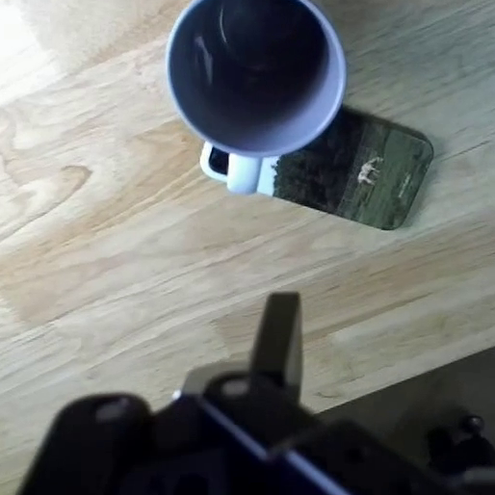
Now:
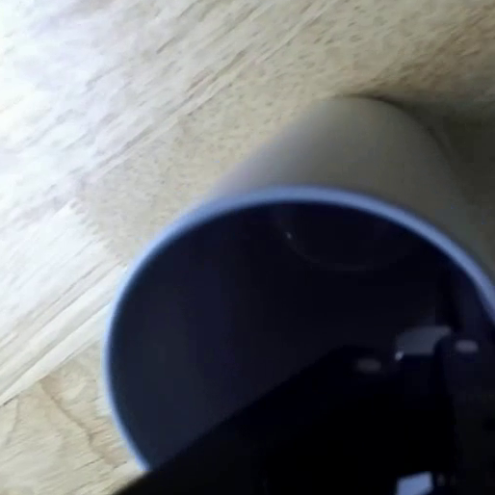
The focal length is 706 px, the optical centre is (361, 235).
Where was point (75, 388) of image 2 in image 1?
[0, 127]
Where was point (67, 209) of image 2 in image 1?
[14, 7]
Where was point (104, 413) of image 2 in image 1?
[18, 147]
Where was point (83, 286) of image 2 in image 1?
[16, 59]
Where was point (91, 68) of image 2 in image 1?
out of view
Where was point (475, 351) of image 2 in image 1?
on the gripper
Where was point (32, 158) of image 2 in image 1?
out of view
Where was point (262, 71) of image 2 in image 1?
out of view
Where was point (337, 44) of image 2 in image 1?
out of view
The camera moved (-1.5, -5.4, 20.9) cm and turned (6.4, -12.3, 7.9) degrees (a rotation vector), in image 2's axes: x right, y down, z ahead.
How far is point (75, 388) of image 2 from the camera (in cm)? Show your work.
Match in image 1: (0, 127)
Lens distortion: small
With the camera's turn undone = (0, 127) rotated by (-6.4, 12.3, -7.9) degrees = (171, 248)
Parallax in y = 248 - 388 = -140 px
Pixels from centre = 248 - 235 = 13 px
Depth = (focal length * move down - pixels from centre * move ahead) / parallax = (706 * (-5.4) - 13 * 20.9) / (-140) = (-3812.4 - 271.7) / (-140) = -4084.1 / (-140) = 29.2 cm
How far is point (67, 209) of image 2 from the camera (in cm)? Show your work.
Match in image 1: (14, 7)
Lens distortion: small
With the camera's turn undone = (14, 7) rotated by (-6.4, 12.3, -7.9) degrees = (173, 140)
Parallax in x = 173 - 67 = 106 px
Pixels from centre = 173 - 361 = -188 px
Depth = (focal length * move right - pixels from centre * move ahead) / parallax = (706 * (-1.5) - (-188) * 20.9) / 106 = (-1059 - (-3929.2)) / 106 = 2870.2 / 106 = 27.1 cm
